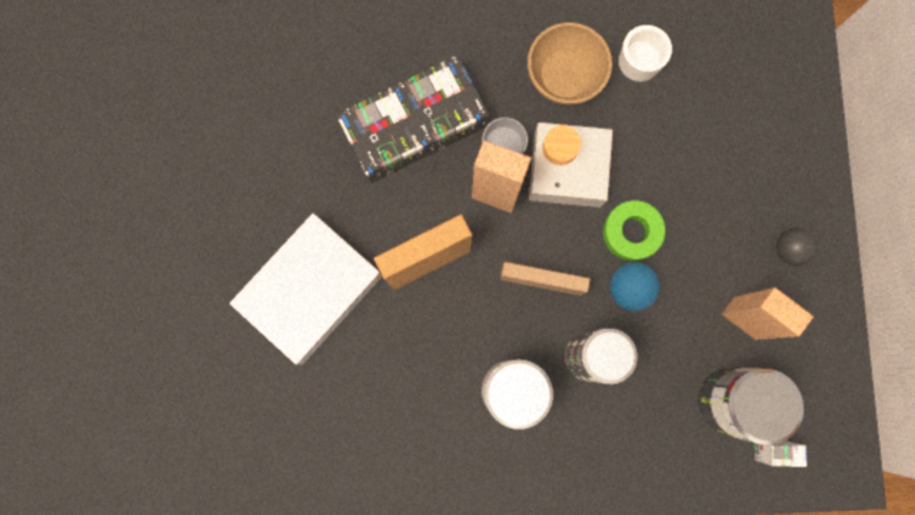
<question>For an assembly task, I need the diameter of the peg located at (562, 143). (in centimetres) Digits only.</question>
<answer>4</answer>
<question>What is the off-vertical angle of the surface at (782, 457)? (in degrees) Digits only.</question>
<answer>89</answer>
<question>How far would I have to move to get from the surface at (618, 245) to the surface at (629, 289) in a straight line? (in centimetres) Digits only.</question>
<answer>6</answer>
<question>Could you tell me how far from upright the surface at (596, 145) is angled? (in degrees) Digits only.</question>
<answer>90</answer>
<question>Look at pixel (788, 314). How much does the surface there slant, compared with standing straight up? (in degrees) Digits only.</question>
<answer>89</answer>
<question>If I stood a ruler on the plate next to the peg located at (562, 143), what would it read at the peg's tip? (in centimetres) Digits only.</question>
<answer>2</answer>
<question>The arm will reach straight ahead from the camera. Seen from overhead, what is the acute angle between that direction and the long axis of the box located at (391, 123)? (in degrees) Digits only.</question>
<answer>64</answer>
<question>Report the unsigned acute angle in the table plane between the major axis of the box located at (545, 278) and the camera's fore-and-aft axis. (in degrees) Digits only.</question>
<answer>78</answer>
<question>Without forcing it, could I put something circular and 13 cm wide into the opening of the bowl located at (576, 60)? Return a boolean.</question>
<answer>false</answer>
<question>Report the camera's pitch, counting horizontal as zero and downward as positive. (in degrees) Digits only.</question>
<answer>82</answer>
